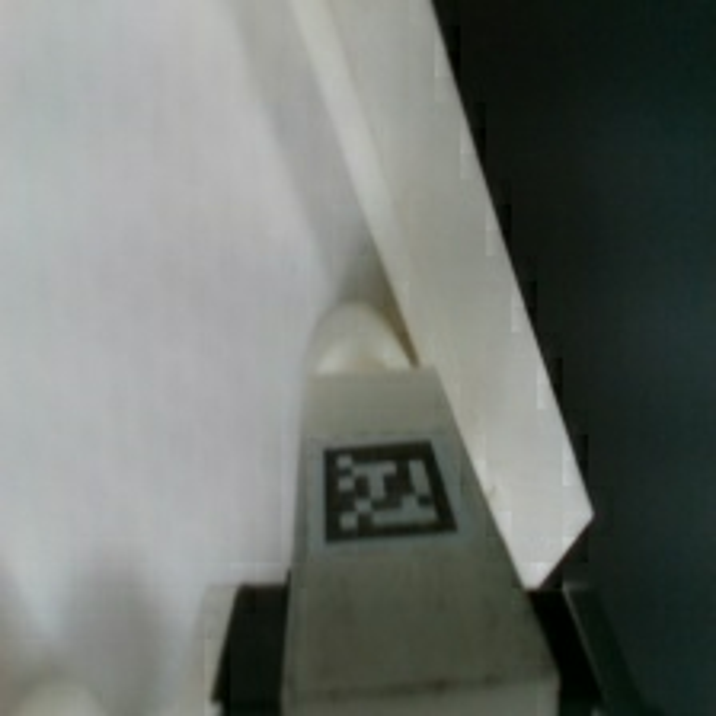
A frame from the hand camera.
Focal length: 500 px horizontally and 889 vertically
1. Please report the distance between the lens and pixel (132, 644).
About 6.4 inches.
2. Could you work out the distance between pixel (132, 644) and pixel (663, 59)?
About 7.7 inches.
3. Camera distance of pixel (193, 126)?
About 5.7 inches.
4. I want to know how far pixel (193, 126) is from pixel (186, 529).
About 2.7 inches.
5. What distance separates pixel (650, 513) from pixel (570, 576)?
About 1.2 inches.
6. From the camera, how far is pixel (663, 59)?
About 6.2 inches.
7. So how far away from us is pixel (570, 576) in this picture?
About 6.9 inches.
